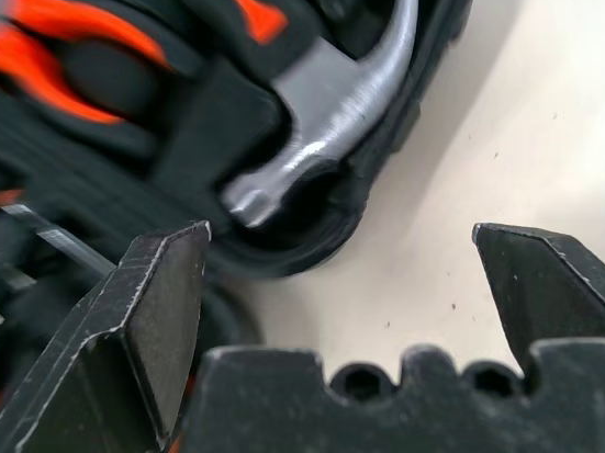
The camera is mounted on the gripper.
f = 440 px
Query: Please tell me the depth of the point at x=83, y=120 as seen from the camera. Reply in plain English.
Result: Close to 0.157 meters.
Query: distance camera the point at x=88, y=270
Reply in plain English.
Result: That's 0.149 meters.
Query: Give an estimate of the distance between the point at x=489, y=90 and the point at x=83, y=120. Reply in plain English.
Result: Estimated: 0.142 meters.
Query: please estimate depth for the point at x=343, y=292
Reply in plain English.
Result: Roughly 0.148 meters.
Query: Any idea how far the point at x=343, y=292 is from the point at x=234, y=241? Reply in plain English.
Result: Somewhere around 0.040 meters.
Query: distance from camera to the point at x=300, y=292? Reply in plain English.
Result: It's roughly 0.152 meters from the lens.
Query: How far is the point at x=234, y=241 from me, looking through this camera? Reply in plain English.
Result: Maybe 0.143 meters.
